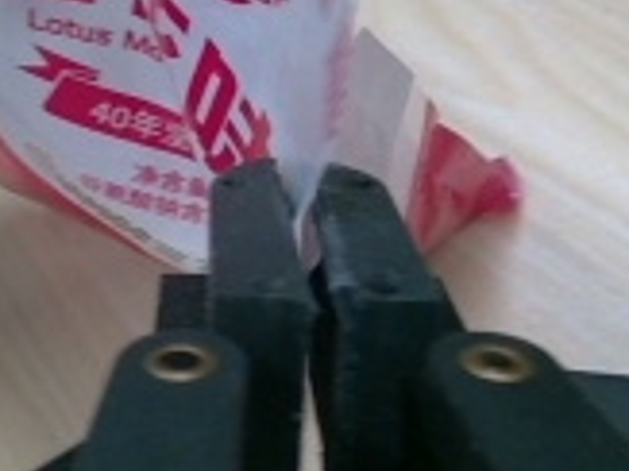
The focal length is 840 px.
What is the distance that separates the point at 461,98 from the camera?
0.865 ft

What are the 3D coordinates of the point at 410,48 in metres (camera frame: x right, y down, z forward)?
(0.031, -0.062, 0.279)

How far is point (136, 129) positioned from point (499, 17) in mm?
175

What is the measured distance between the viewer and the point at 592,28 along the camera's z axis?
0.271 metres

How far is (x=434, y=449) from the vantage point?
0.071 metres

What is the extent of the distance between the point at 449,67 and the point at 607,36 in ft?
0.159

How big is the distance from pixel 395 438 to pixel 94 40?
8.6cm

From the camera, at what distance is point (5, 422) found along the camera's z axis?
0.226 m

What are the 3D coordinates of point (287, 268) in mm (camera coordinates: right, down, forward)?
(-3, 3, 81)

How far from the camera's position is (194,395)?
6.6 cm

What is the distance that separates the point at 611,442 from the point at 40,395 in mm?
193

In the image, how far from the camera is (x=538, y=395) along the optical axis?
0.069 metres

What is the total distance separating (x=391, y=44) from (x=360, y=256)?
21.1 centimetres

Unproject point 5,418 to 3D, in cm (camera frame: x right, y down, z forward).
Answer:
(-8.5, 5.1, 22.7)

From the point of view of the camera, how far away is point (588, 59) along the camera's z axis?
264 mm

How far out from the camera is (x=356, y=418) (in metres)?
0.079

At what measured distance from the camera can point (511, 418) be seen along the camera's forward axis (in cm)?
6.6
